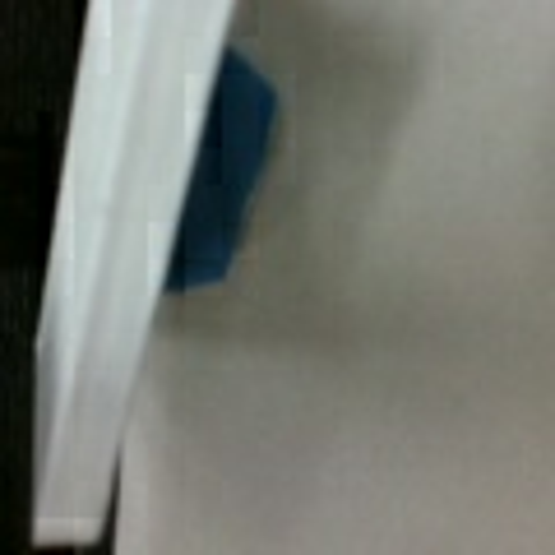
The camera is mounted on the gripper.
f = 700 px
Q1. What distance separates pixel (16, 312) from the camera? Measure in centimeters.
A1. 15.7

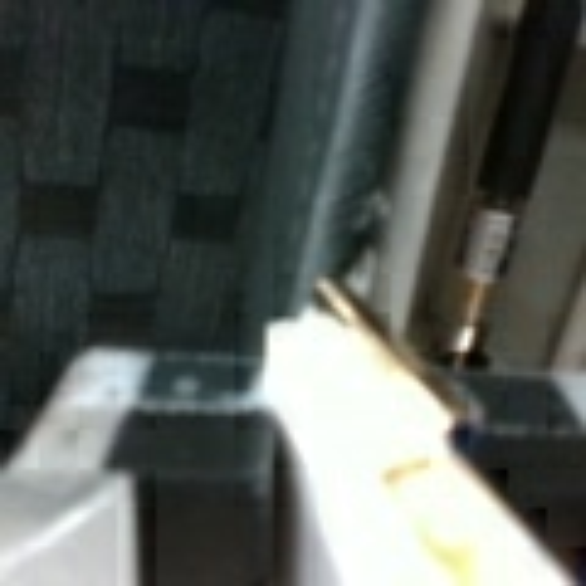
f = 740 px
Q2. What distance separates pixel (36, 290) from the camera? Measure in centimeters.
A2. 38.3

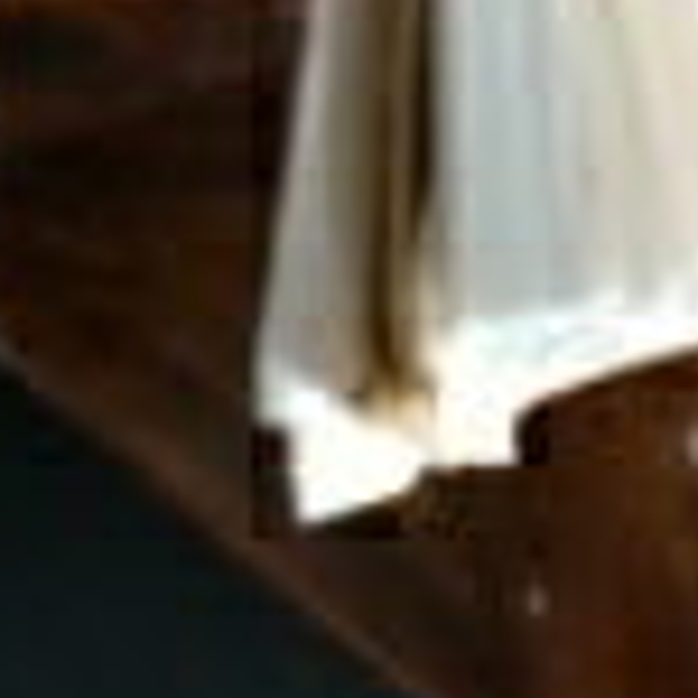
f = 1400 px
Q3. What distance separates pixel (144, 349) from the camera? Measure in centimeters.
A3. 38.8

